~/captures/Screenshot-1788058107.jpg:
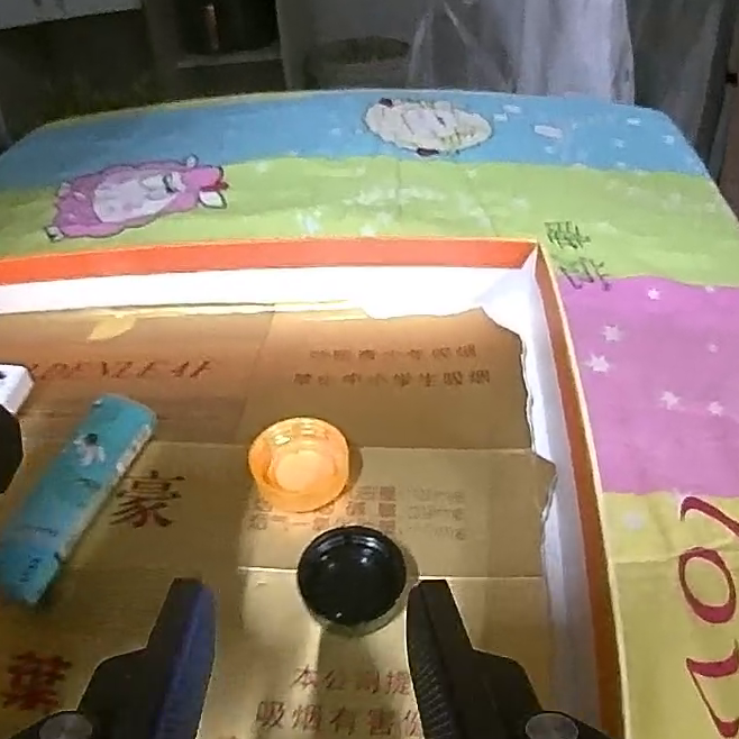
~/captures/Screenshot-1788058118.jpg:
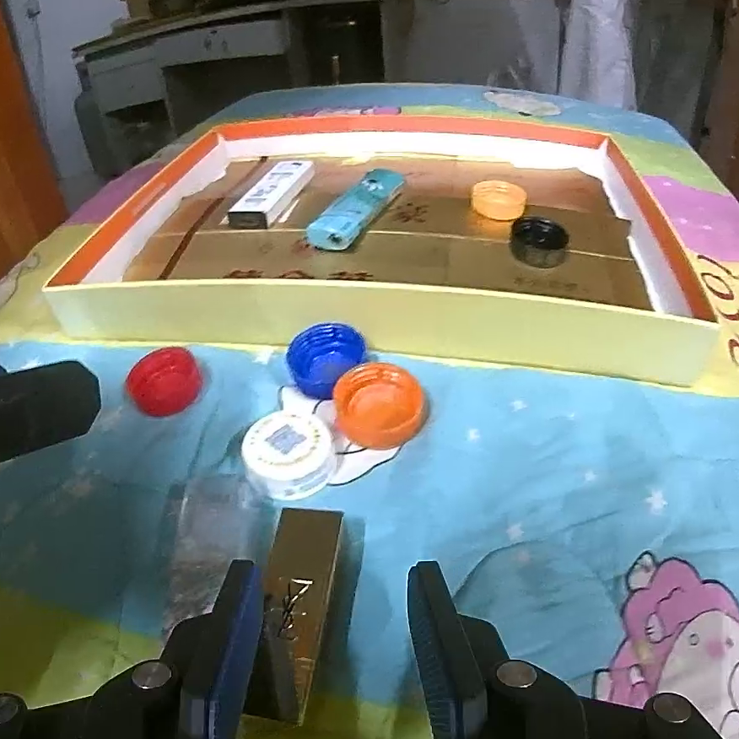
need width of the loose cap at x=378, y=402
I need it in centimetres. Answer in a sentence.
A gripper closing on the loose cap at x=378, y=402 needs an opening of about 3.2 cm.
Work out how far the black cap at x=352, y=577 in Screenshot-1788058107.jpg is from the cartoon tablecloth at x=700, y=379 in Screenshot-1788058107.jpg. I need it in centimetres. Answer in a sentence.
As the crow flies, the black cap at x=352, y=577 in Screenshot-1788058107.jpg to the cartoon tablecloth at x=700, y=379 in Screenshot-1788058107.jpg is 16.7 cm.
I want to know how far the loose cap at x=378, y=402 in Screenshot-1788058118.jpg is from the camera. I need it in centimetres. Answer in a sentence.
The loose cap at x=378, y=402 in Screenshot-1788058118.jpg appears at a camera distance of 17.7 cm.
